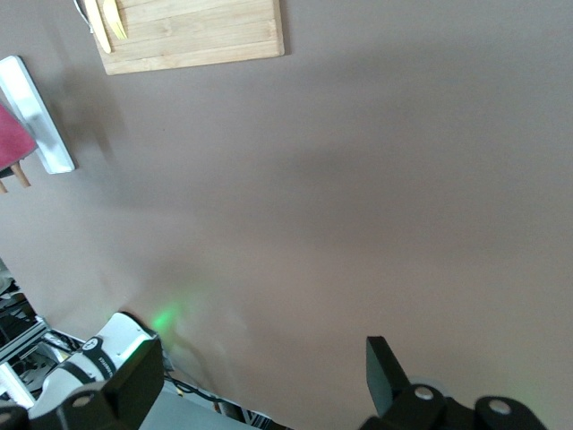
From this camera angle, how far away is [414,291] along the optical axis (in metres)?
0.51

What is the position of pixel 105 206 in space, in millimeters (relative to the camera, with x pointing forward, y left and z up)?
(773, 412, 22)

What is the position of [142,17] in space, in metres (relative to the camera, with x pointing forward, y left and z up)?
(0.487, 0.207, 0.282)

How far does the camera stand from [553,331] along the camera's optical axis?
17.61 inches

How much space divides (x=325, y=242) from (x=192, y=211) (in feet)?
0.87

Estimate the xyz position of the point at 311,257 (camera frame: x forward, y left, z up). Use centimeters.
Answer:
(57.2, -3.7, -6.8)

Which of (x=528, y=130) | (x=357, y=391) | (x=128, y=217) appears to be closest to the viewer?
(x=528, y=130)

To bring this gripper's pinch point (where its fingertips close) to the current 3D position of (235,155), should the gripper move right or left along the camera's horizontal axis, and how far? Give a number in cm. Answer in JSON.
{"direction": "left", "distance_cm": 7.3}

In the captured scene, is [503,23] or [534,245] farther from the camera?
[534,245]

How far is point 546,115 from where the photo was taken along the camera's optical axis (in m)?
0.35

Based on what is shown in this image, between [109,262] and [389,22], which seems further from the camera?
[109,262]

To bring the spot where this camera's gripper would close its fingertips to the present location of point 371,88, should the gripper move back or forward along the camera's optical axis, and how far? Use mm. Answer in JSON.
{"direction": "forward", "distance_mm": 245}

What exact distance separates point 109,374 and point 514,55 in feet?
3.30

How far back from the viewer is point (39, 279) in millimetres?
1149

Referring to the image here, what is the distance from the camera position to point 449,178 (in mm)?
417

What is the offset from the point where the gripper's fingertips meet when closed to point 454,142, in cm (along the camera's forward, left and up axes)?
(23.2, -20.1, 14.4)

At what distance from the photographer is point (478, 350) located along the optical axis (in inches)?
20.15

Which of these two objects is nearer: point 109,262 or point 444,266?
point 444,266

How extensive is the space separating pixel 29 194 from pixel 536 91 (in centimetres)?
109.5

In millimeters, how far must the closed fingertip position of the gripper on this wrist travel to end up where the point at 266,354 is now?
642

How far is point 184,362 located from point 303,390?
37.8cm

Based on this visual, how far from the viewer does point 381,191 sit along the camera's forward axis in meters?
0.46

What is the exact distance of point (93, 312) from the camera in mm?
1078

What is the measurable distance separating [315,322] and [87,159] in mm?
574

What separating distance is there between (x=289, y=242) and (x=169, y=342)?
1.878ft

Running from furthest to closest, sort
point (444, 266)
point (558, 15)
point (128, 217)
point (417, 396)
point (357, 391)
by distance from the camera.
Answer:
point (128, 217) > point (357, 391) > point (444, 266) > point (558, 15) > point (417, 396)

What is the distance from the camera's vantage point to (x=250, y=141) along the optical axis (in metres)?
0.52
